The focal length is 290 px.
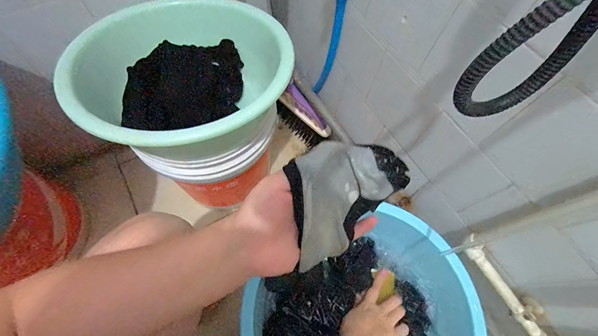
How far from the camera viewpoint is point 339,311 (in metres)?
0.491

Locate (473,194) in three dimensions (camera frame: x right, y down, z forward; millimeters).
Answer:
(301, 46, 494)

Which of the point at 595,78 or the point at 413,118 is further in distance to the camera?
the point at 413,118

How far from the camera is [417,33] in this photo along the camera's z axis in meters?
0.458

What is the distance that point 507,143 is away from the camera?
39.5 cm

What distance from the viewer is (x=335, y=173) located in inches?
9.69

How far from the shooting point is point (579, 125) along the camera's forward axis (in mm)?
319

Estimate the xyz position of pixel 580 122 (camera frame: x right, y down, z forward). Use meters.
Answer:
(0.312, -0.051, 0.316)

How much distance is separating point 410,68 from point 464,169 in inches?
7.76

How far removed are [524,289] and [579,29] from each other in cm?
46.2

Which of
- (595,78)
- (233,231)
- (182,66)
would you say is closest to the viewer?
(233,231)

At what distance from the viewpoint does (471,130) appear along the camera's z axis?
0.436 meters

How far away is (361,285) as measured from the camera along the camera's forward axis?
0.523 meters

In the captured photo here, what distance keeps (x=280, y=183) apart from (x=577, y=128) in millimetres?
345

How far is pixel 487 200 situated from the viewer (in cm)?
47.2

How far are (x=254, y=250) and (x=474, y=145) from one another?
38.6cm

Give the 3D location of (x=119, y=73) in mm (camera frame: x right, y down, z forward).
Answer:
(-334, -176, 533)

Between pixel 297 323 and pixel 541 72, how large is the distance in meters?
0.446

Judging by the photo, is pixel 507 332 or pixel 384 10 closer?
pixel 384 10

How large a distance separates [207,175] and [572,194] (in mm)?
551

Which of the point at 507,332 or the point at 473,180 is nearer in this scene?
the point at 473,180

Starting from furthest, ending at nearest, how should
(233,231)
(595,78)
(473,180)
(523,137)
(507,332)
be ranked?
(507,332)
(473,180)
(523,137)
(595,78)
(233,231)

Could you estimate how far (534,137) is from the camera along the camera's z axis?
36.2 cm
